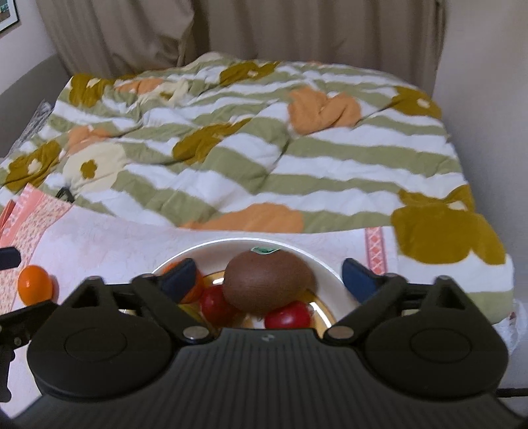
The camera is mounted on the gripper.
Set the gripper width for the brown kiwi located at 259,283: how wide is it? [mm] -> Roughly 44 millimeters.
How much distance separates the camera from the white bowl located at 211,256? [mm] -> Roughly 201 millimeters.
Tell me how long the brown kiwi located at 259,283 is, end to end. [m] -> Roughly 0.062 meters.
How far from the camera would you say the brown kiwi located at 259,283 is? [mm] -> Roughly 158 millimeters.
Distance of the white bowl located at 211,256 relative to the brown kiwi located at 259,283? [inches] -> Roughly 2.4 inches.
